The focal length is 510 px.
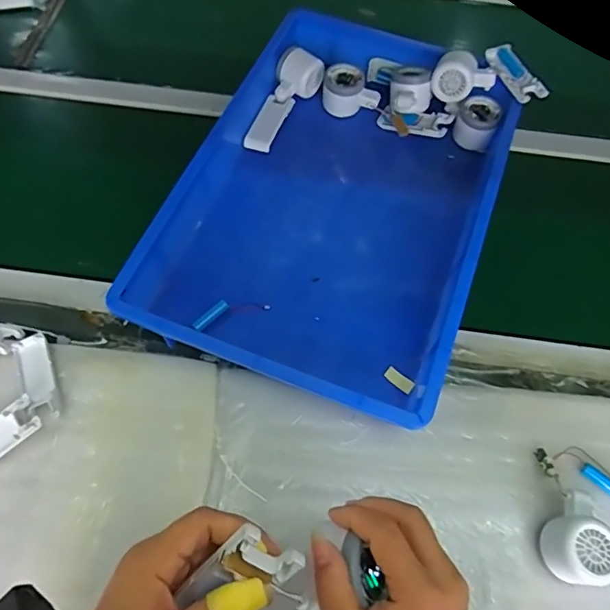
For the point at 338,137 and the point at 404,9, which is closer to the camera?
the point at 338,137

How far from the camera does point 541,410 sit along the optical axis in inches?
22.30

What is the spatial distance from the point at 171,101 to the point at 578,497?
744 mm

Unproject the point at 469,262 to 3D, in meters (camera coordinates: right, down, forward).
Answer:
(0.188, -0.048, 0.581)

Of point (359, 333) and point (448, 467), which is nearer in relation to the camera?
point (448, 467)

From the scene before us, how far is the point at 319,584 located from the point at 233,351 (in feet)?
0.890

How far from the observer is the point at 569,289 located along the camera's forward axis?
72.2cm

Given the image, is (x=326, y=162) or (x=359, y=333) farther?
(x=326, y=162)

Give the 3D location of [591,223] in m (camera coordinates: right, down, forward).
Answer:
(0.406, -0.115, 0.724)

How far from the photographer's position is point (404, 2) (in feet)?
2.961

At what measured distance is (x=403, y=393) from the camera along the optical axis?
57.3cm

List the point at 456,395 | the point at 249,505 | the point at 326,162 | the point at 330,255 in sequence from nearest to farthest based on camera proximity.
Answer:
1. the point at 249,505
2. the point at 456,395
3. the point at 330,255
4. the point at 326,162

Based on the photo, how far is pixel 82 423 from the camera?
54.4 cm

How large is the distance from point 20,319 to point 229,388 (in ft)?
0.872

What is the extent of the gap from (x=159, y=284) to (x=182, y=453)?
20.4cm

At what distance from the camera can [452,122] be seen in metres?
0.727

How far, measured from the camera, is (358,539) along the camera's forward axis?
1.042 ft

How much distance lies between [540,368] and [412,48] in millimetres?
491

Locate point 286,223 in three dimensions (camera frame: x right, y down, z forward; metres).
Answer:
(-0.024, -0.108, 0.677)

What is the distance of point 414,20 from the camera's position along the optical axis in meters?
0.882

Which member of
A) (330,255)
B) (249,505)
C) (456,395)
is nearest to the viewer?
(249,505)

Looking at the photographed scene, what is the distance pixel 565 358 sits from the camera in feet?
1.982

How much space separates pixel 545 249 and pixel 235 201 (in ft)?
1.505
